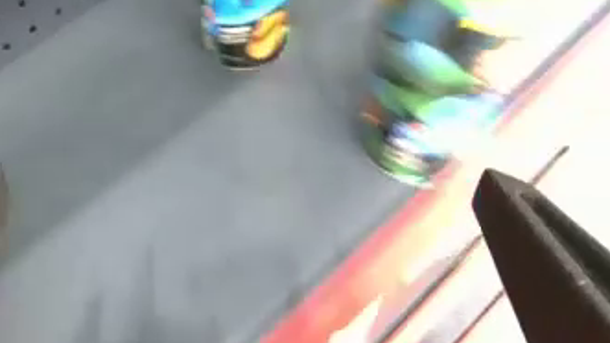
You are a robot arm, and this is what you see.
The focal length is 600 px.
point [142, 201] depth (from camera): 37 cm
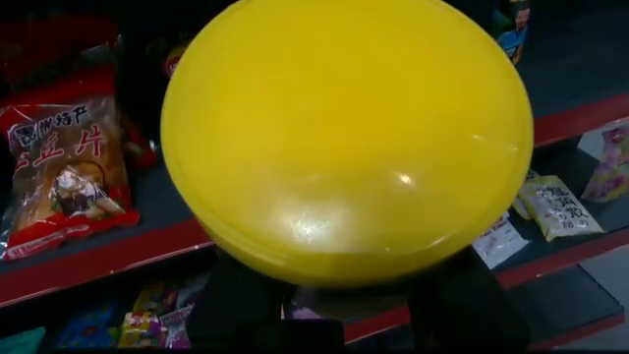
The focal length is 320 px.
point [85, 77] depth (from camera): 49 cm
